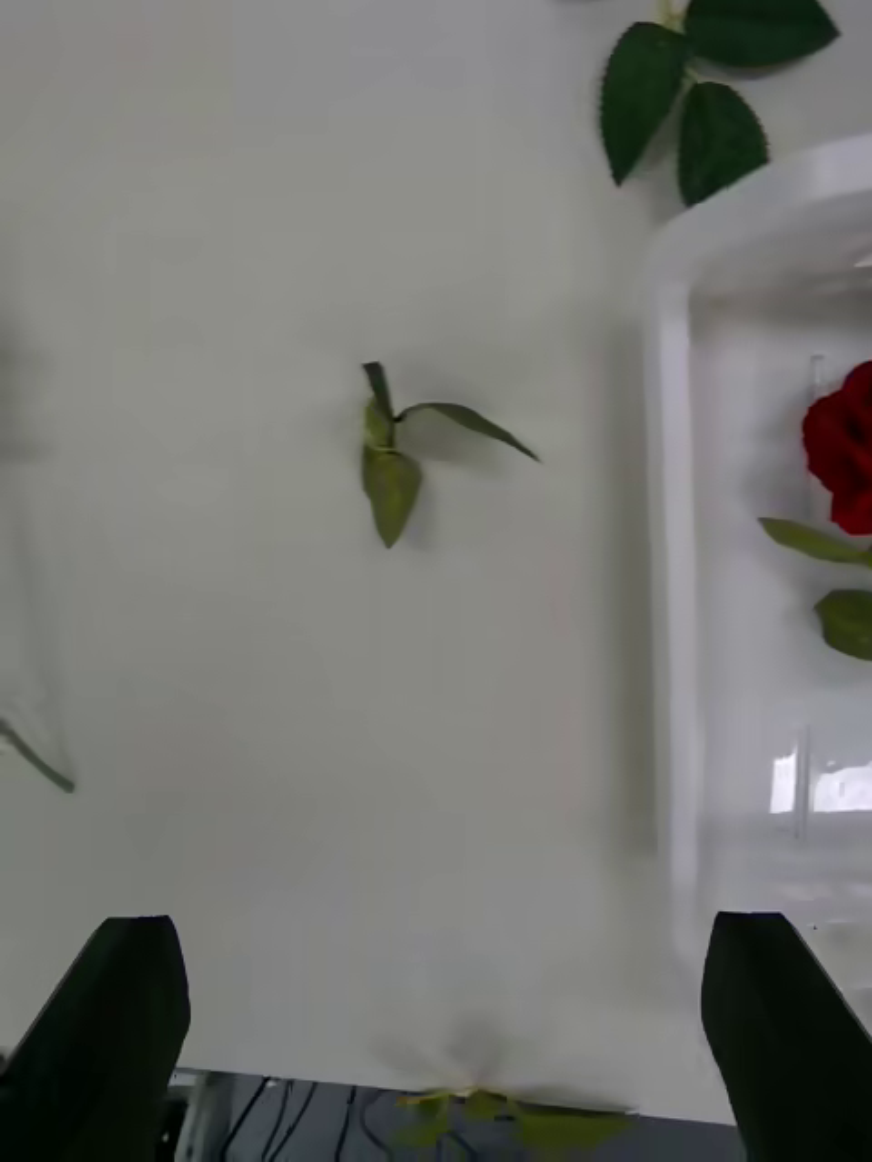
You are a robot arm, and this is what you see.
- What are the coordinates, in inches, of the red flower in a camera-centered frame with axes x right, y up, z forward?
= (6.5, 2.3, 11.2)
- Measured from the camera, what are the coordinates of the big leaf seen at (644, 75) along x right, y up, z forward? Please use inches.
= (3.5, 8.2, 11.3)
